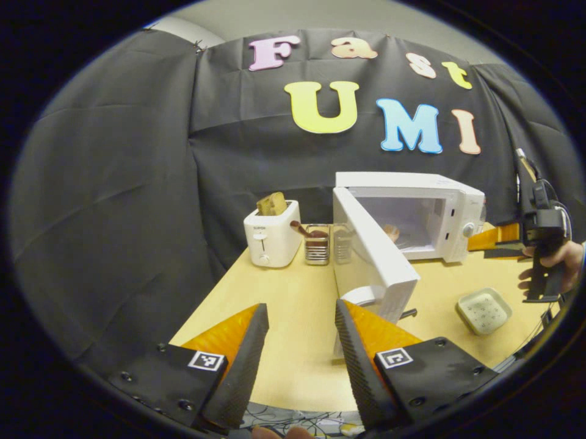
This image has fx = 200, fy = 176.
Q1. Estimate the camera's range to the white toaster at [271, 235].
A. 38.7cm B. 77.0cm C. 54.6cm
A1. C

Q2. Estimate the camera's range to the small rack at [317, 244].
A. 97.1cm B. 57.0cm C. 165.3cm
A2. B

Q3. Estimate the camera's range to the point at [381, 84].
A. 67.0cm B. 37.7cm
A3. A

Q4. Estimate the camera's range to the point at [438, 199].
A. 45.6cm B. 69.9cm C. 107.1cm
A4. A

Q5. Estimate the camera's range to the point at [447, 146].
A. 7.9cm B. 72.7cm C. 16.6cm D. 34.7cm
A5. B

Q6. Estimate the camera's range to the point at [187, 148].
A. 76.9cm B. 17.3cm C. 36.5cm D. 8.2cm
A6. A

